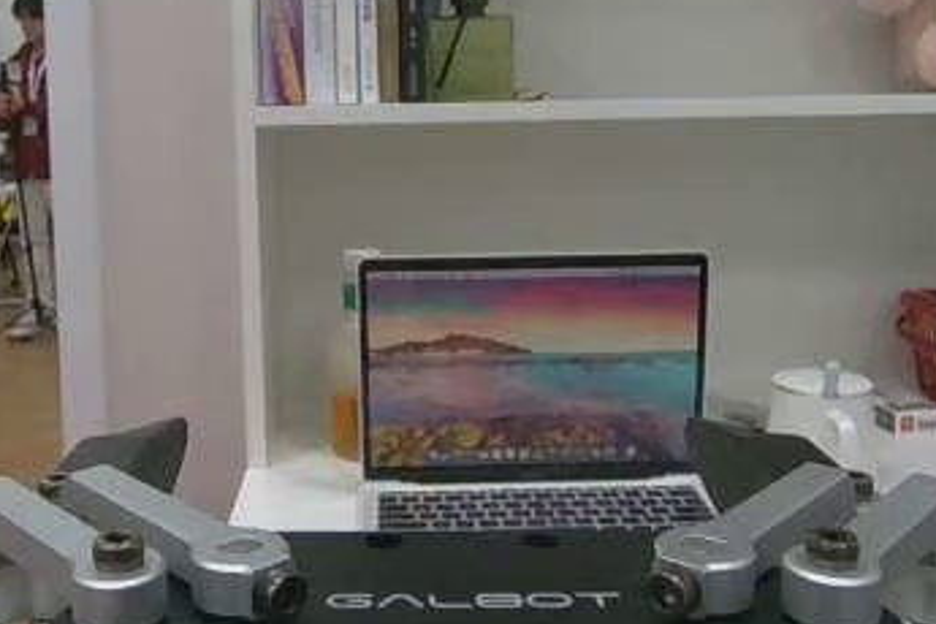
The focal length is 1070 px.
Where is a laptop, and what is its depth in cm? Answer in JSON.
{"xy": [533, 383], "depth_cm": 92.5}
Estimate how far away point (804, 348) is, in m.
1.26
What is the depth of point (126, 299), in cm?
124.7
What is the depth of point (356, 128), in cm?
123.0
